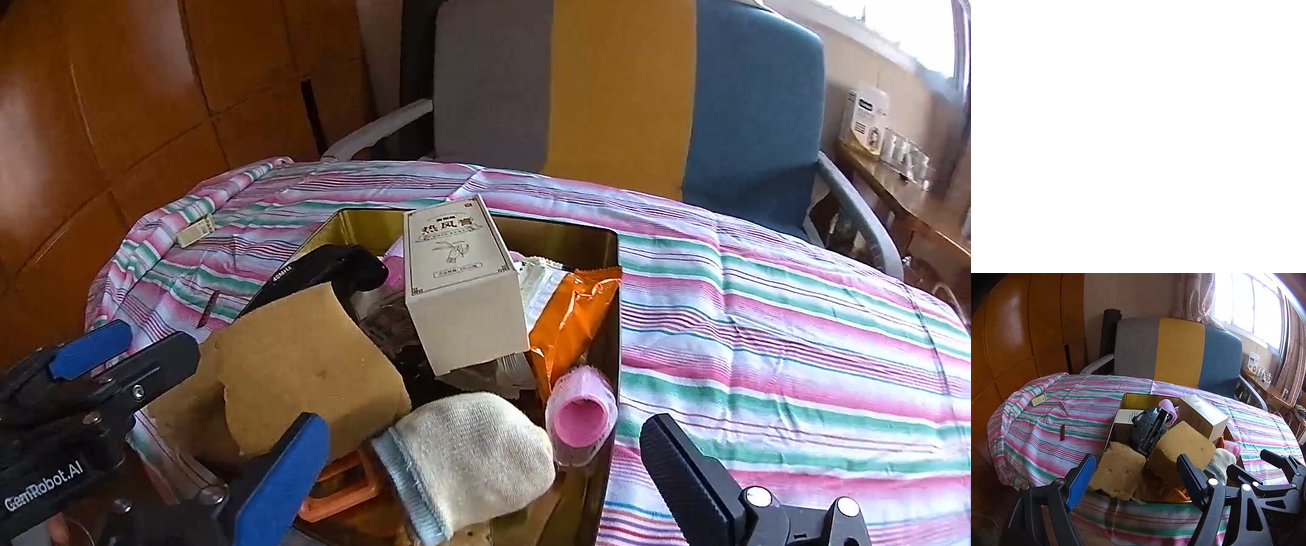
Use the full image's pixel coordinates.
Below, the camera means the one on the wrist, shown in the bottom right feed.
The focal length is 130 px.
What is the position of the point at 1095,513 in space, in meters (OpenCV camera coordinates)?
(-0.068, 0.157, 0.166)

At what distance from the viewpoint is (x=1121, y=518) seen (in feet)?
0.530

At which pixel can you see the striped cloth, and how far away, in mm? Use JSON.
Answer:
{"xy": [1040, 441], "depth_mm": 277}

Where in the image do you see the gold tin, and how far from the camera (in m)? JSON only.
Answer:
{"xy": [1136, 399], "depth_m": 0.351}

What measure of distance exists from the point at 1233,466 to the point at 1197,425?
0.354ft

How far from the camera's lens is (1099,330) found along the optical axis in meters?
1.122

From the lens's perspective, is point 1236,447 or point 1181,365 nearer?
point 1236,447

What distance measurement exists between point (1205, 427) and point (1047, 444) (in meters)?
0.353

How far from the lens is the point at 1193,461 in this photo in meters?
0.138

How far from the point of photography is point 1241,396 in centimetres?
101.9

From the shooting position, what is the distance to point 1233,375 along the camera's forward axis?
77.8 cm

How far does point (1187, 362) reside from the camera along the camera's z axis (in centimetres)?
86.2

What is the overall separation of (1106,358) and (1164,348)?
45.6 centimetres

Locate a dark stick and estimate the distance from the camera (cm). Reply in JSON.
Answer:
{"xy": [1062, 433], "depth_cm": 30.0}

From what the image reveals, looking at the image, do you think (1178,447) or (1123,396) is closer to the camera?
(1178,447)

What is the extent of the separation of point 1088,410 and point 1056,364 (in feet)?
2.957

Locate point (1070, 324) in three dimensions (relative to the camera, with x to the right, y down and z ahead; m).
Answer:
(-0.639, -0.929, 0.882)

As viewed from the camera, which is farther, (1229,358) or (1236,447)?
(1229,358)

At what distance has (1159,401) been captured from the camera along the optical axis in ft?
1.139

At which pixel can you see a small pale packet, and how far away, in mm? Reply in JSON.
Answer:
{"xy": [1039, 399], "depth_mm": 408}

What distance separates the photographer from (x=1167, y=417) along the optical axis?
0.780ft
